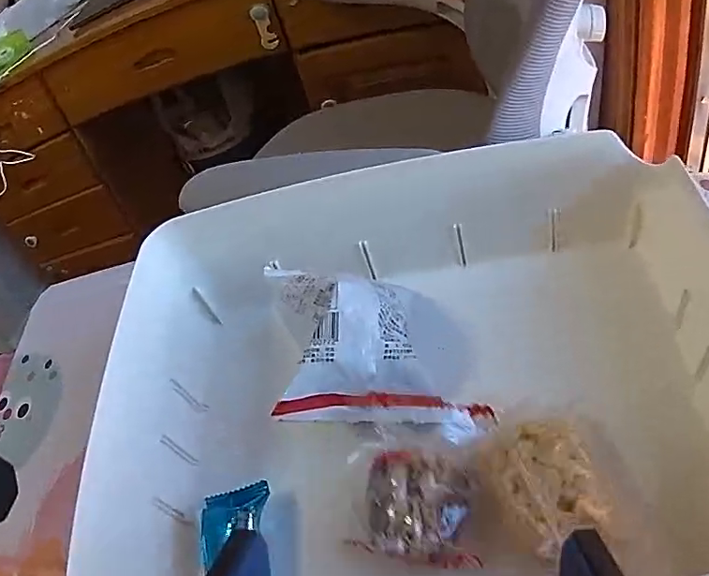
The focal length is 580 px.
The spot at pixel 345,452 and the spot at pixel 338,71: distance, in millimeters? 857 millimeters.
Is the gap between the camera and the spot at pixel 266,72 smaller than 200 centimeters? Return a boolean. True
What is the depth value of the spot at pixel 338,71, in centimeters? 101 centimeters.
